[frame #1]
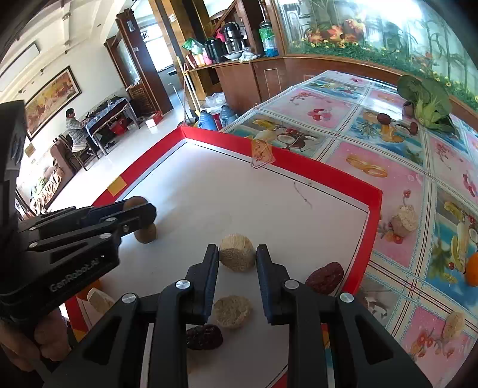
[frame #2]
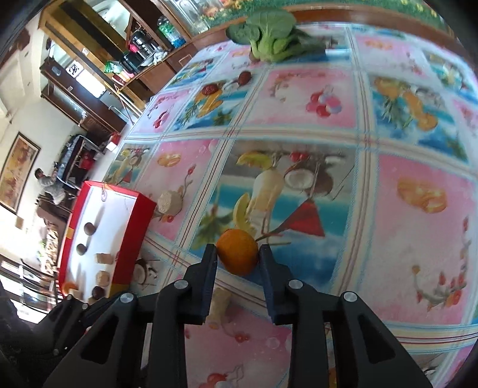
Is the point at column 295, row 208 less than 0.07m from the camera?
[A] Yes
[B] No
[B]
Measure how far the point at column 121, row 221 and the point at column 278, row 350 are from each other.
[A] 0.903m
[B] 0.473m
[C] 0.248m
[C]
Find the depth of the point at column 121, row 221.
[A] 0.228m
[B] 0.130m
[A]
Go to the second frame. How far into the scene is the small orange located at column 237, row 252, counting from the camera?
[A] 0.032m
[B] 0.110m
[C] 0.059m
[B]
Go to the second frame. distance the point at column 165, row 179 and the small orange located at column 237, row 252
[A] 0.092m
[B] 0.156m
[B]
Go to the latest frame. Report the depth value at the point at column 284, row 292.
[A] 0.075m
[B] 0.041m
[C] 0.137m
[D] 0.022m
[A]
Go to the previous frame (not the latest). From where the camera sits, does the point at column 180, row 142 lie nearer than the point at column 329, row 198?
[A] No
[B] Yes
[A]
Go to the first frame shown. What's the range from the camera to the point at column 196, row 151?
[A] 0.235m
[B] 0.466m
[A]
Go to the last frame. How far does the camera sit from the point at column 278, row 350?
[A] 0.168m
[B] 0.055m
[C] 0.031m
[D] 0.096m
[D]
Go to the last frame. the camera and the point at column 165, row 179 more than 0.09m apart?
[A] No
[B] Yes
[B]
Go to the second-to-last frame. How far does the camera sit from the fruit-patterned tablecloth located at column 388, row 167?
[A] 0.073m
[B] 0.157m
[B]
